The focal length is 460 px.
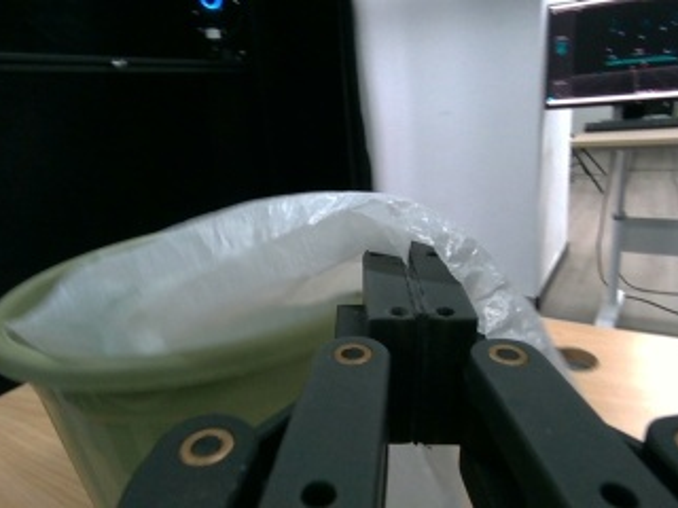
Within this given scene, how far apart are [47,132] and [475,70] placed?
141.4 centimetres

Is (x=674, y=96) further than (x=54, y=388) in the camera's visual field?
Yes

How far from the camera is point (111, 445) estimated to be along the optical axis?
0.186m

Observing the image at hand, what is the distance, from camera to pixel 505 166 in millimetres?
1787

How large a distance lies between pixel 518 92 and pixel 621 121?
1.227 ft

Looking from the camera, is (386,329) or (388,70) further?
(388,70)

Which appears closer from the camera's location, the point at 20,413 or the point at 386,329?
the point at 386,329

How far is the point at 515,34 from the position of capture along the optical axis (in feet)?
5.322

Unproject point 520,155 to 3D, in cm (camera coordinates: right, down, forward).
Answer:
(70.4, -38.2, 175.2)

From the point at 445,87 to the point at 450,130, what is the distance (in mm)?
164

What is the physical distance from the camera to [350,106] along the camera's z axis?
157.4cm

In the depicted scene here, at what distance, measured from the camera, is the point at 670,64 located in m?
1.477

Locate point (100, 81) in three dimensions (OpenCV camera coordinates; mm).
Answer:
(-614, -447, 1214)

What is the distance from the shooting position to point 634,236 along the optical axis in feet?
5.504

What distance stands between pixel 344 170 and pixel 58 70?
871mm

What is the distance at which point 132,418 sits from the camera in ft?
0.579

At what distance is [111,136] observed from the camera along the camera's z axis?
4.137 ft
